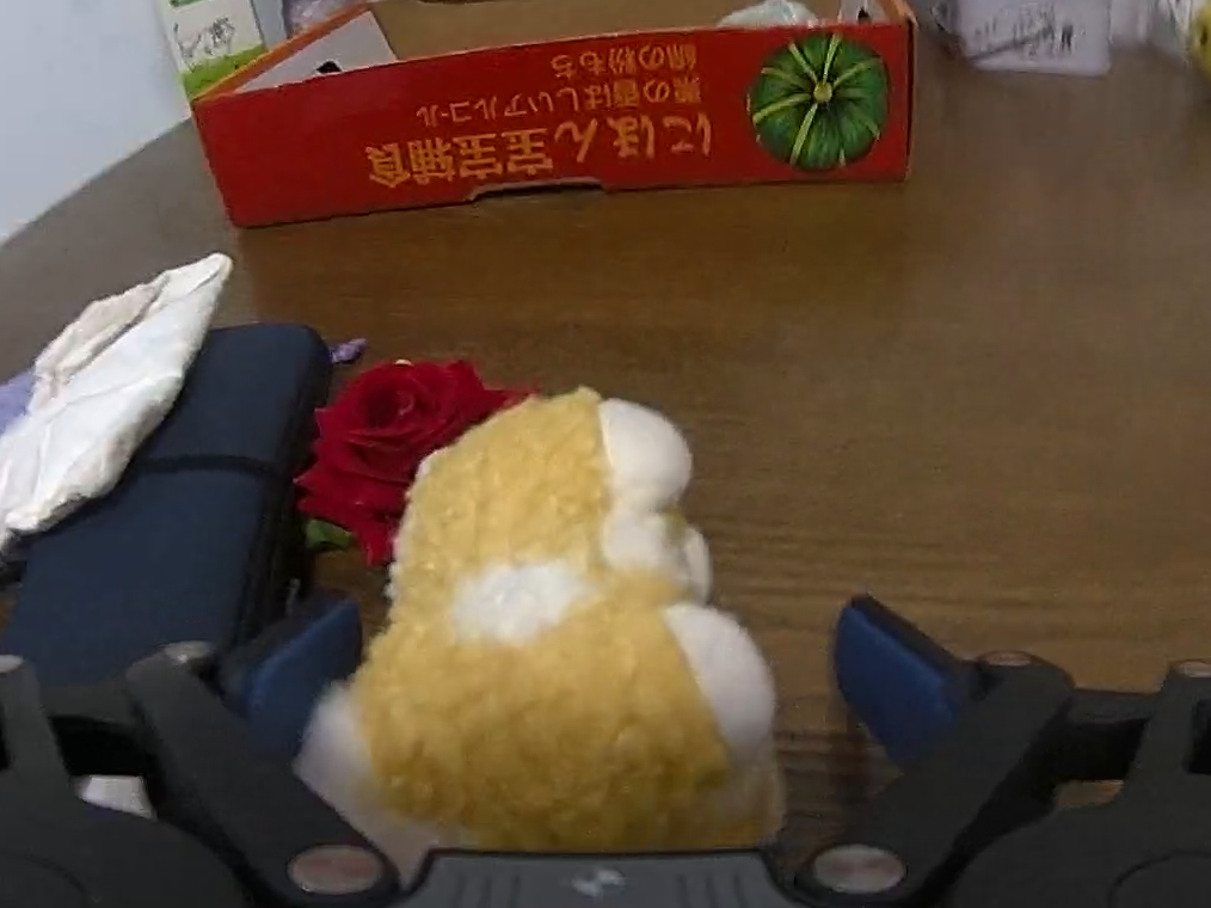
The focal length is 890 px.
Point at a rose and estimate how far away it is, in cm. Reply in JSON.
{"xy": [397, 435], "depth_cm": 19.5}
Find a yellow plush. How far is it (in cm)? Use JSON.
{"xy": [564, 614], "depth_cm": 10.5}
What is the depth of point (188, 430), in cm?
20.9
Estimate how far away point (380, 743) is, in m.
0.096
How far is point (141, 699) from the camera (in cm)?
7.7
